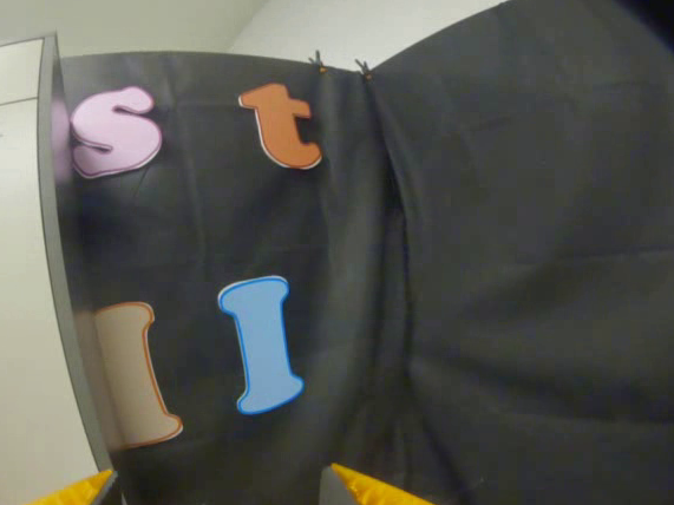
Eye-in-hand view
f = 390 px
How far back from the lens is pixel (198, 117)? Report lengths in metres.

I'd say 0.759 metres.

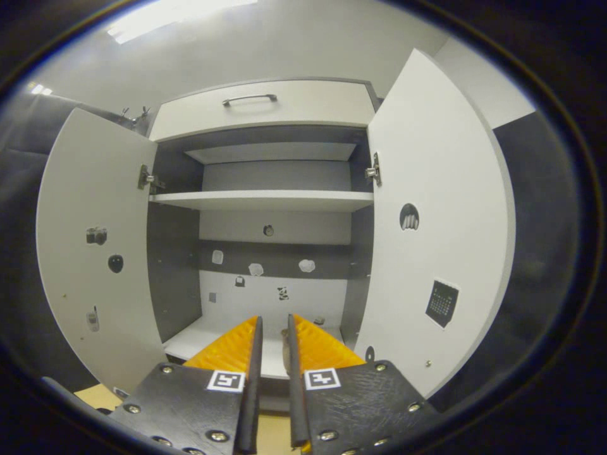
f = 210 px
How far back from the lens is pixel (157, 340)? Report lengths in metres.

I'd say 0.332 metres.

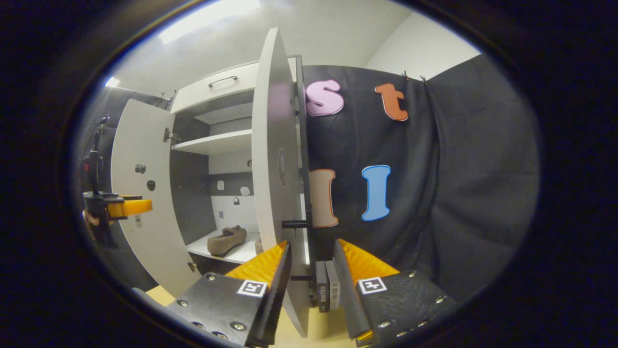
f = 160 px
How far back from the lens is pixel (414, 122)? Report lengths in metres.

I'd say 0.661 metres.

